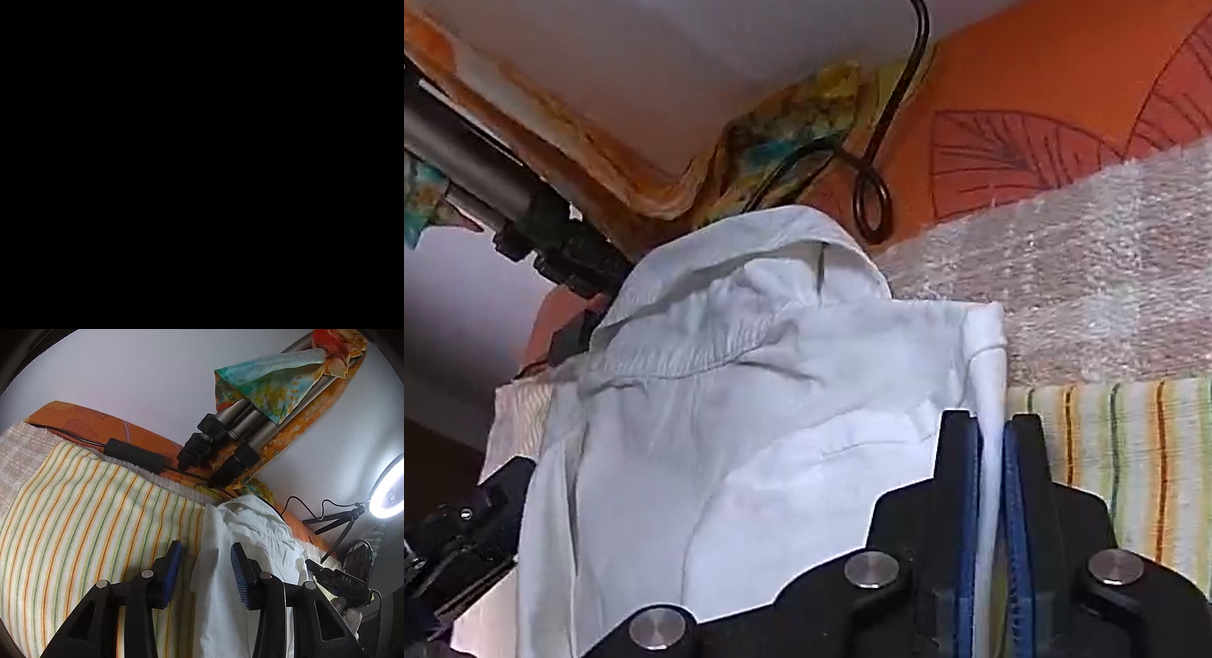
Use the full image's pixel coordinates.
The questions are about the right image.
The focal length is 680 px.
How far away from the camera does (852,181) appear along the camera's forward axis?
0.713 feet

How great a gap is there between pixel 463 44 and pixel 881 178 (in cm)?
20.7

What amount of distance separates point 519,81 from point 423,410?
1.502m

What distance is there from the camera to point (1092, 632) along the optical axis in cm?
6.7

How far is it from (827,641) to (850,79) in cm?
21.2

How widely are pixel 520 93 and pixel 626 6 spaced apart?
0.233 feet

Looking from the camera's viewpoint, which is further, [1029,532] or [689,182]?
[689,182]

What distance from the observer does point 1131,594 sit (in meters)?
0.067

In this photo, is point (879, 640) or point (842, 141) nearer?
point (879, 640)

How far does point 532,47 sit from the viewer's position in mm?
273

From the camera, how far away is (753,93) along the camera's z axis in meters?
0.276

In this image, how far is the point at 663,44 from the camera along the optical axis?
0.261 meters

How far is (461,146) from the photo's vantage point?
0.282 m

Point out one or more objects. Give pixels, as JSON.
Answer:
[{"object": "white shirt", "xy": [754, 437]}]

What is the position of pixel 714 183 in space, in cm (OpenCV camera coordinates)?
(-4.2, -6.2, 29.4)

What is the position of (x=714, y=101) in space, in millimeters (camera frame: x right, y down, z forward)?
(-43, -96, 285)

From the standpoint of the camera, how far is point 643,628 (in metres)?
0.075
